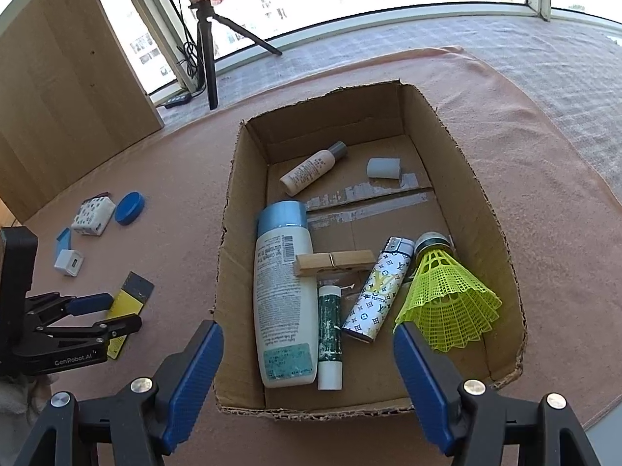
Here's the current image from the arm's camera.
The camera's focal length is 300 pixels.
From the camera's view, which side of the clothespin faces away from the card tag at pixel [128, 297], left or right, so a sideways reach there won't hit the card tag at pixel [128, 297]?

right

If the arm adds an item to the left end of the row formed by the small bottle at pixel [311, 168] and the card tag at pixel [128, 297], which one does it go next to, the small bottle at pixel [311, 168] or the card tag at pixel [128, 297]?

the card tag

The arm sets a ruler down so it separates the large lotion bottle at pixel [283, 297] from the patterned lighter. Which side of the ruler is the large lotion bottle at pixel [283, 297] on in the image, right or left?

left

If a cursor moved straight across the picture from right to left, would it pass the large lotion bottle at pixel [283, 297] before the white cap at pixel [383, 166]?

no

